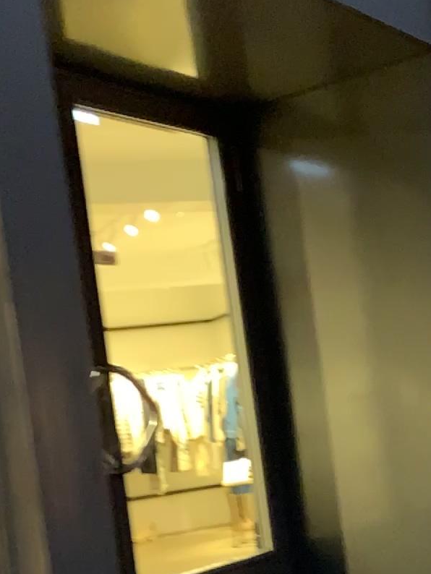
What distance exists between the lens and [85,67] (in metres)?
3.90

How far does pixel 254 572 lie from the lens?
4.30 m

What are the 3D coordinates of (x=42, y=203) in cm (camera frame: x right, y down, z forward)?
(-34, -16, 237)

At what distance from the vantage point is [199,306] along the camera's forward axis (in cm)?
477

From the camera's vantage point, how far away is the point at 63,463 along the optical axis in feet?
7.57

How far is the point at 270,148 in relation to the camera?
4559 millimetres

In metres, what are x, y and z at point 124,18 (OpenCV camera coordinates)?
(-0.26, -0.77, 3.48)

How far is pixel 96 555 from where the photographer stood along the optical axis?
230 cm

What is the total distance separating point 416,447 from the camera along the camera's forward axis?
421cm

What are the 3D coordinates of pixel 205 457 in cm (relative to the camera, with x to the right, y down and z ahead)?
(-4, 70, 471)

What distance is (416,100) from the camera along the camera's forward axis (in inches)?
168

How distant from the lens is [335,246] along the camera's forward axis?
4446mm
